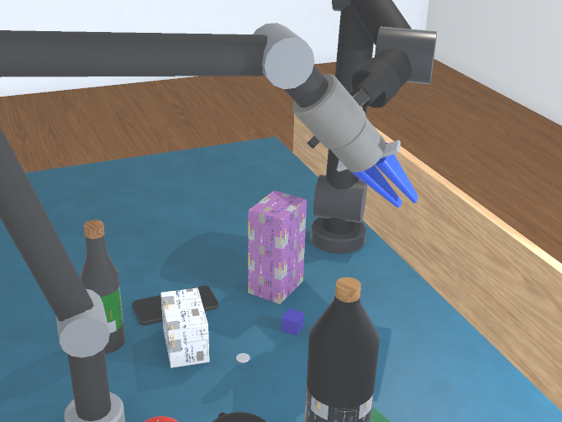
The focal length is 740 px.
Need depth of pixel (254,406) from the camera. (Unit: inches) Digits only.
44.5
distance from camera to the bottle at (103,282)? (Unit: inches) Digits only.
46.0
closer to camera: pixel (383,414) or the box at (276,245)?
pixel (383,414)
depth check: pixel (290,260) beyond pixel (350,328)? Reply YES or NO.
YES
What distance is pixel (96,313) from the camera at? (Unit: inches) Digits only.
38.2
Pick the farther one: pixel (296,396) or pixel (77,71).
pixel (296,396)
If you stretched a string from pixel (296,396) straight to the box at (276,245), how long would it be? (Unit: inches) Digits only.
11.0
